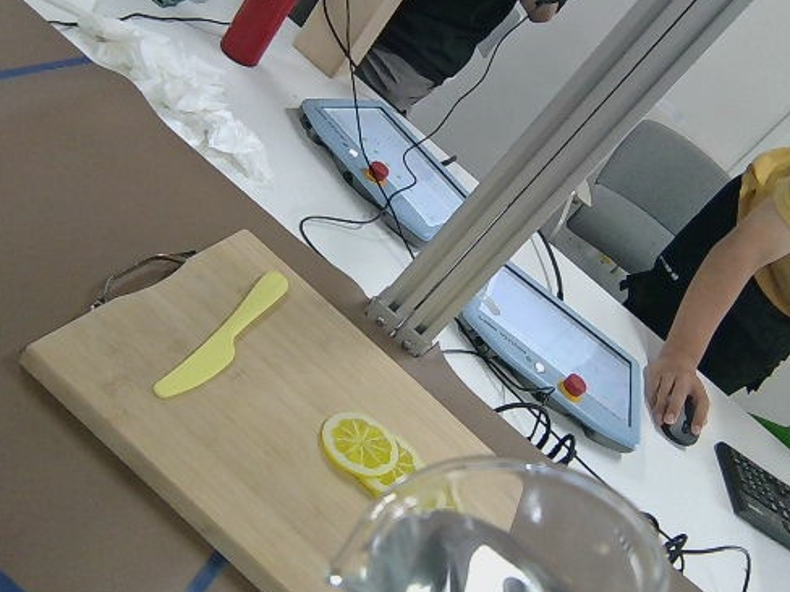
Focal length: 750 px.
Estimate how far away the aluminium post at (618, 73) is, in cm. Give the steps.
Actual size ≈ 5.7 cm
Edges: (595, 52), (651, 105)
Size in pixels = √((651 − 595)² + (105 − 52)²) = 77 px
Distance = focal length × actual size ÷ size in pixels = 750 × 5.7 ÷ 77 = 55.5 cm
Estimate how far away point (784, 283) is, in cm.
150.2
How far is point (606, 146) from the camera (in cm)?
57.0
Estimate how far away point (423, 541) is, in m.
0.211
